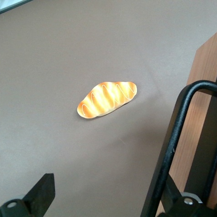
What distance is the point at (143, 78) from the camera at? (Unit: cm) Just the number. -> 39.2
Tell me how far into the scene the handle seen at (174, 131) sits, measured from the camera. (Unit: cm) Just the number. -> 11.9
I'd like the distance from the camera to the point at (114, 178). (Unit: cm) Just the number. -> 37.6
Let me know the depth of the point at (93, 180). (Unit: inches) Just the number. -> 14.9
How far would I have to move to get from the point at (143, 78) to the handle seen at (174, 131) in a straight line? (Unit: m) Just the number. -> 0.287
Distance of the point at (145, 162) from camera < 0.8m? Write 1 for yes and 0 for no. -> 1
